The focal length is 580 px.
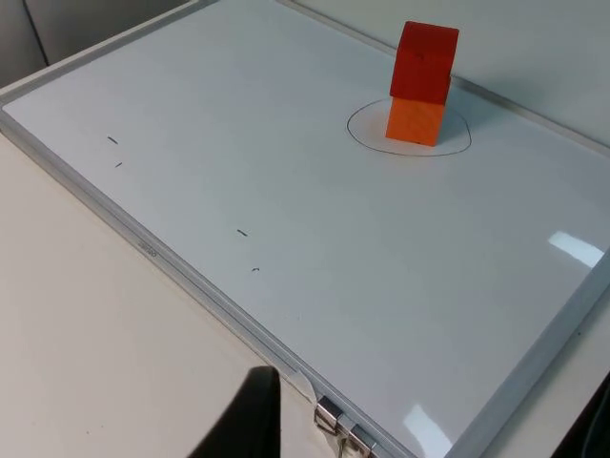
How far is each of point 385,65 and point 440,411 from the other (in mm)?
420

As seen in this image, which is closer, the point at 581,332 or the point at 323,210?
the point at 581,332

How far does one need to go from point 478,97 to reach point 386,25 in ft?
0.60

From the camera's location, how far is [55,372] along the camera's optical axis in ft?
1.41

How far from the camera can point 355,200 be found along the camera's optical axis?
0.53 metres

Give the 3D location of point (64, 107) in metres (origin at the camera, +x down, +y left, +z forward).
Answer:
(-0.141, 0.261, 0.630)

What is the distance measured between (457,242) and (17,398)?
0.36 meters

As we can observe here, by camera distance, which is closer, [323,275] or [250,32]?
[323,275]

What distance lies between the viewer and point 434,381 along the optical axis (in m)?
0.42

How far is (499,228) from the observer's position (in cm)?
51.1

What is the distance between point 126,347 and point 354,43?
1.500 feet

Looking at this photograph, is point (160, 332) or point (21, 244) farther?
point (21, 244)

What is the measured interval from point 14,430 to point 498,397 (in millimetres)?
332

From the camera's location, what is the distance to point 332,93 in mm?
644

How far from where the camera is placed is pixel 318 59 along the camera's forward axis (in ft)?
2.25

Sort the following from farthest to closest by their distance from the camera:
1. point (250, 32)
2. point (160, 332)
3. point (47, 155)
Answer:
point (250, 32) → point (47, 155) → point (160, 332)

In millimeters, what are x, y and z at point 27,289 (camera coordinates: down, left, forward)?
(41, 228, 478)

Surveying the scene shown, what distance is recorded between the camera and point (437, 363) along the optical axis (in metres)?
0.43

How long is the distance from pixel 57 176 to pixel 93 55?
0.20 meters

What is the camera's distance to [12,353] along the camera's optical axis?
17.31 inches

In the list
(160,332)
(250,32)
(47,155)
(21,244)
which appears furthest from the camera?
(250,32)

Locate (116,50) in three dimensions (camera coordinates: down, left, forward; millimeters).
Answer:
(-226, 229, 705)

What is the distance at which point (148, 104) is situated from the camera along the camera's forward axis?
2.074ft
